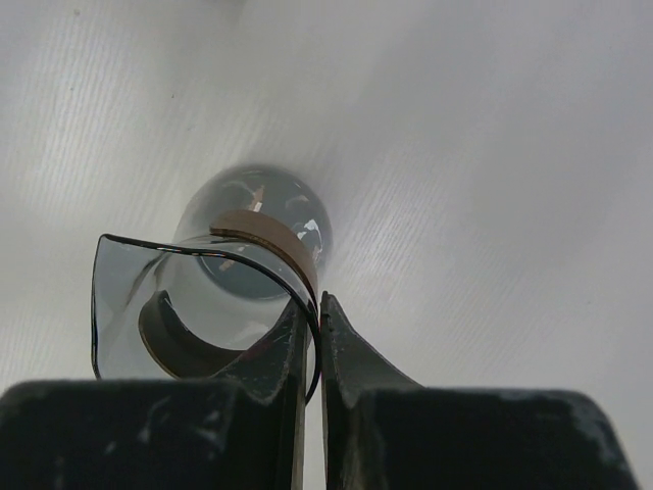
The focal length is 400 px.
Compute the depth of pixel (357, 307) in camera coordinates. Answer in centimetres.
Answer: 26 cm
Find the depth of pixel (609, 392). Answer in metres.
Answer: 0.29 m
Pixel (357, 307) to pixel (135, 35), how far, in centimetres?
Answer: 20 cm
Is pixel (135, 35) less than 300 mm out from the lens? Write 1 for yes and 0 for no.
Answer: 1
